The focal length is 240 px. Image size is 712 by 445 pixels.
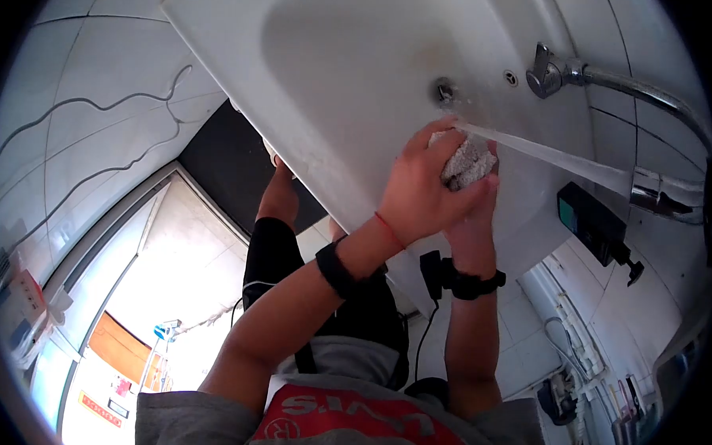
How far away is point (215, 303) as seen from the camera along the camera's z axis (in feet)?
5.52

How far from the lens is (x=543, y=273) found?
2.686 ft

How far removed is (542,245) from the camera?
1.404ft

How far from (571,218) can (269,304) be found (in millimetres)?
519

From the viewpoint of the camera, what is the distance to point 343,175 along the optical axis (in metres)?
0.32

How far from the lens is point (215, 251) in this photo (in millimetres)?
1355

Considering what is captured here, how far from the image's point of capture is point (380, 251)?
0.24m

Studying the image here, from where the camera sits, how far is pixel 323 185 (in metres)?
0.31

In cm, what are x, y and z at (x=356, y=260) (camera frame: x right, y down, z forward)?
(0.1, 3.9, 24.6)

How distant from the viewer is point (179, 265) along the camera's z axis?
145.1cm

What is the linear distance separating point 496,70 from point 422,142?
22.3cm

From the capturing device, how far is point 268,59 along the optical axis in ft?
0.74

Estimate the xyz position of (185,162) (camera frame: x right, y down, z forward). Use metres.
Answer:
(-0.888, -0.307, 1.011)

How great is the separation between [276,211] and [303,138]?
0.51m

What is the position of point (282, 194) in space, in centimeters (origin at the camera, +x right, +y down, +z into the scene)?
(-26.5, -10.0, 84.6)
